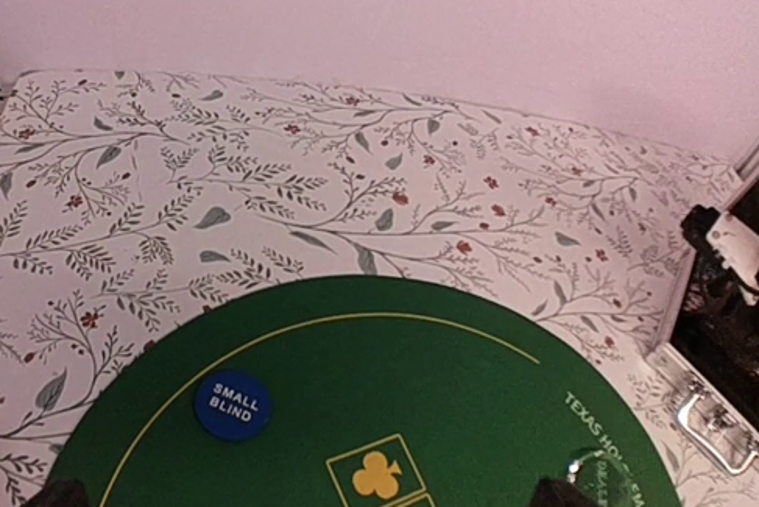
Input: Trimming one side off the image so that the blue disc stays in, which side goes, the right or left?
Output: Right
Input: If x were measured leftward from the right edge, which of the blue disc and the image centre would have the higher x, the centre or the object?
Output: The object
